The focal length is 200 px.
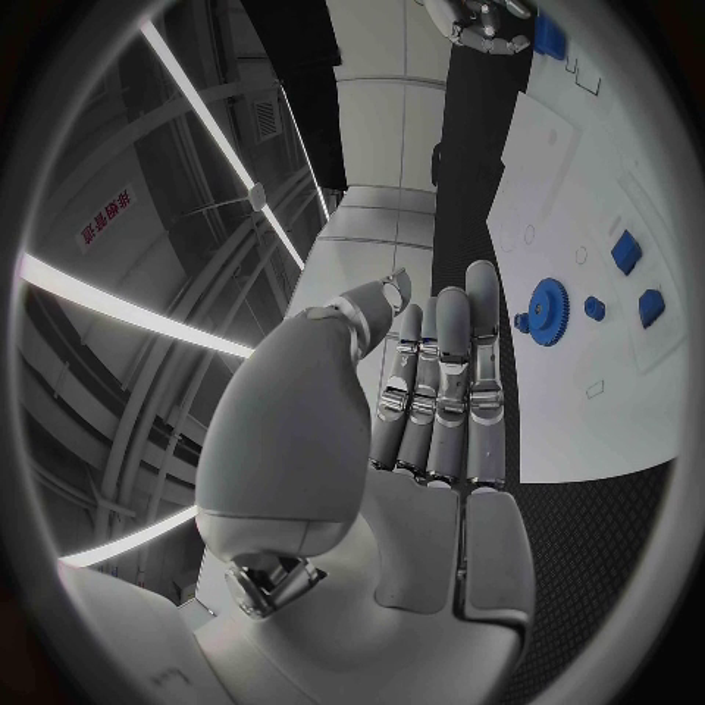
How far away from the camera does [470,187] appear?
0.409 meters

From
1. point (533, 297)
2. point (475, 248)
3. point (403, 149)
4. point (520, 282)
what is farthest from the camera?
point (403, 149)

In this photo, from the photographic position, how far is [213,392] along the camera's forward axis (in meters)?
2.101

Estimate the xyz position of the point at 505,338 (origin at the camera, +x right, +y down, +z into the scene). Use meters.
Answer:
(0.234, -0.019, 0.263)

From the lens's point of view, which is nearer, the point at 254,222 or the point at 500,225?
the point at 500,225

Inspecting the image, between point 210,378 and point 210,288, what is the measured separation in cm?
86.3

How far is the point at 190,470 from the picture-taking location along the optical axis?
1904 mm

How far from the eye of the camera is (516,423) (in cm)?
21.4

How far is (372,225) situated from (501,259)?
1895 mm

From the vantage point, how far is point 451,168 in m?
0.585

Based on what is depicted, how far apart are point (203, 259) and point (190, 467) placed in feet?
7.175

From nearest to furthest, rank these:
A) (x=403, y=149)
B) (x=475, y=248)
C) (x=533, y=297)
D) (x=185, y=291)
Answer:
(x=533, y=297)
(x=475, y=248)
(x=403, y=149)
(x=185, y=291)

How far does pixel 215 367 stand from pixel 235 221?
1608 mm

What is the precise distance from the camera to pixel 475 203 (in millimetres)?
389

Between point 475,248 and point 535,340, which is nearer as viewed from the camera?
point 535,340

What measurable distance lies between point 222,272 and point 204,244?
58.8cm

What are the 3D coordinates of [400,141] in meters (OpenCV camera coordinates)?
(0.369, -1.441, 1.313)

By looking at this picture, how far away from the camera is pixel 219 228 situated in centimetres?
205.3

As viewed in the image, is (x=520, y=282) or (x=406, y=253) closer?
(x=520, y=282)

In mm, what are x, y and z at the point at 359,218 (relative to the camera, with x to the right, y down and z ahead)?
(27, -1198, 2020)

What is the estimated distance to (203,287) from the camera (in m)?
1.750

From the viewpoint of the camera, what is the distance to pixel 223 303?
2095mm

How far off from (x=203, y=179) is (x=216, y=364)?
1877 mm
